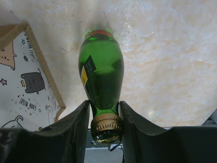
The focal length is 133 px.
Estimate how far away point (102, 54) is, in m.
0.165
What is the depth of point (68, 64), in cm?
27.5
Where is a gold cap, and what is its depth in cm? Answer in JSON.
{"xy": [107, 126], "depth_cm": 10.7}
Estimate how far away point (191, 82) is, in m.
0.337
